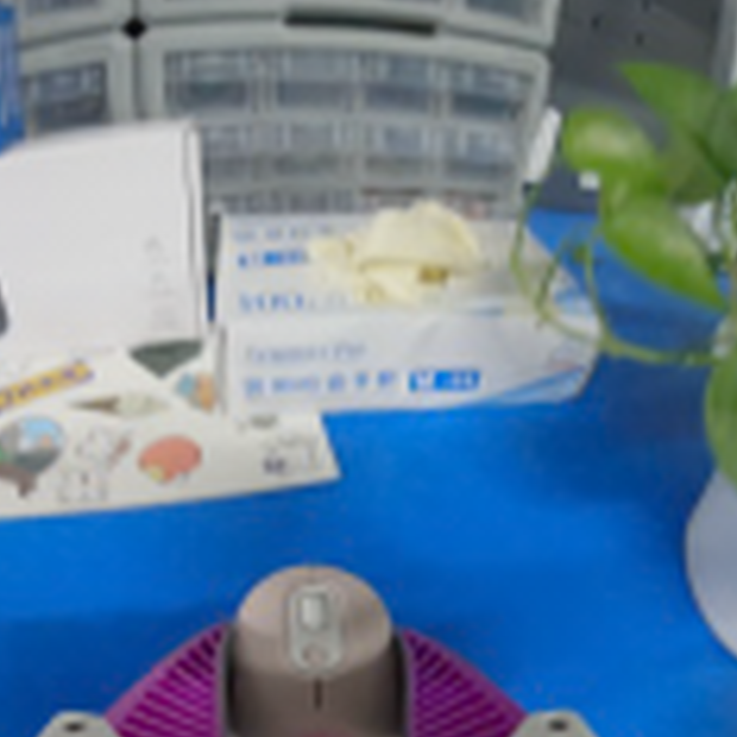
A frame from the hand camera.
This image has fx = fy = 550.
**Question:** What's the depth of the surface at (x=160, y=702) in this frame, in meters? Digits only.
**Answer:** 0.099

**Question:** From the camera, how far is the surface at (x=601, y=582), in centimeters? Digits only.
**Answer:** 24.1

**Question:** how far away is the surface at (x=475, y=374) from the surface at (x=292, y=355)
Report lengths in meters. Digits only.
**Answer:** 0.106

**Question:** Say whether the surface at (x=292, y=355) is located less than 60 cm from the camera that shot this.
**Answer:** Yes.

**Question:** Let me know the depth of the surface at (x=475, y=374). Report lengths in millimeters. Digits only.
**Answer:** 314

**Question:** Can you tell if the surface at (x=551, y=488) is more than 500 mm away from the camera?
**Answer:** No.

